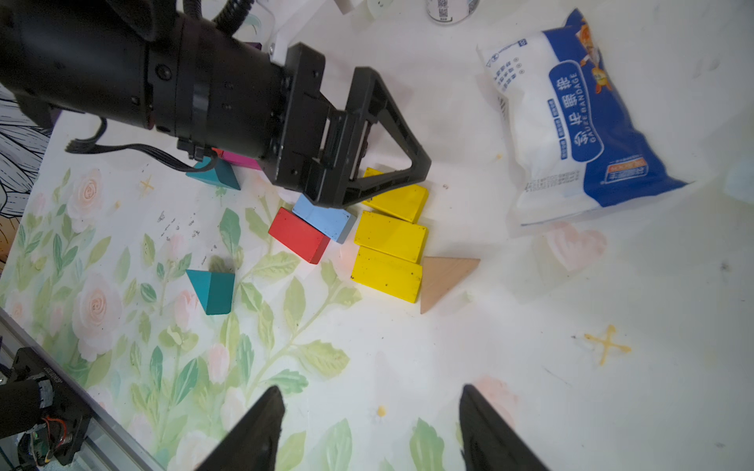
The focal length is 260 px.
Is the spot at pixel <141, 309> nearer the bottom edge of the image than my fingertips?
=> No.
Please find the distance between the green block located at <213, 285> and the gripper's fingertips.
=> 24.3 centimetres.
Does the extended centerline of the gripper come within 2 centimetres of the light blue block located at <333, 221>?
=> No.
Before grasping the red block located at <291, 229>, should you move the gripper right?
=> No.
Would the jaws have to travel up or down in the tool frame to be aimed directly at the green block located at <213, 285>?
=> Down.
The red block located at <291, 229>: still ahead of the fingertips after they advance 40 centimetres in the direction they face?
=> No.
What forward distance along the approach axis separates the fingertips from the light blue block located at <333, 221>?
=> 17.1 centimetres.
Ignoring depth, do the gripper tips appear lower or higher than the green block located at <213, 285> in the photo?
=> Lower.
